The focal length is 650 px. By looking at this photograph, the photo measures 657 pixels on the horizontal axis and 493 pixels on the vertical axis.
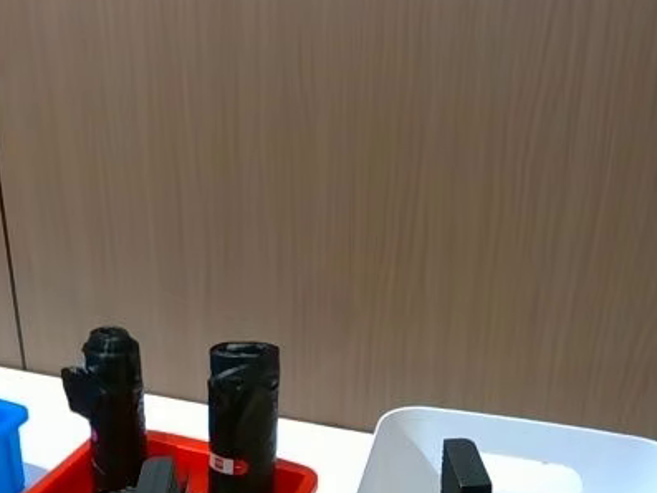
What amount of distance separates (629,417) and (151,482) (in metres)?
0.53

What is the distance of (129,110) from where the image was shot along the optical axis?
0.61 m

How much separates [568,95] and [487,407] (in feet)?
0.92

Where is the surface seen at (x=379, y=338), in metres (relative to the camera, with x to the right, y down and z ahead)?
(0.047, 0.085, 0.607)

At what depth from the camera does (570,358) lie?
56.6 centimetres

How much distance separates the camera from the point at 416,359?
603 millimetres

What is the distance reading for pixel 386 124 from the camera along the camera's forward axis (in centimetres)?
55.2

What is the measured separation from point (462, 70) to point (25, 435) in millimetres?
517

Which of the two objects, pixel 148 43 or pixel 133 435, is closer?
pixel 133 435

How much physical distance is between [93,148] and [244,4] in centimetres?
20.6

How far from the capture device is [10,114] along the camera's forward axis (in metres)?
0.64

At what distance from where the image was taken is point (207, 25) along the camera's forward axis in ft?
1.86

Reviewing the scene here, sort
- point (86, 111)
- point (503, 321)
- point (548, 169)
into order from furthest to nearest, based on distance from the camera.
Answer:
point (86, 111) → point (503, 321) → point (548, 169)

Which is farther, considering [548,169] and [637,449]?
[548,169]

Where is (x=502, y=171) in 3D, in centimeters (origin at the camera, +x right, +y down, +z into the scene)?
(14.0, -6.1, 53.8)

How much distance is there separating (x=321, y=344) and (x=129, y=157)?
258 millimetres

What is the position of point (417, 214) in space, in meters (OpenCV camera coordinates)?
(0.076, -0.027, 0.566)

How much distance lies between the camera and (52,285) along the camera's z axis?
687 millimetres

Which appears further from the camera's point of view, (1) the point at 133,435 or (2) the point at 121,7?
(2) the point at 121,7

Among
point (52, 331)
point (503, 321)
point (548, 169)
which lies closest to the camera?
point (548, 169)

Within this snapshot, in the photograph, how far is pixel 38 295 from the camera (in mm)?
695

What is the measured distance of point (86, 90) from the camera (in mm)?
614

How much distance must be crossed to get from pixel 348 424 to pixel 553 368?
7.93 inches
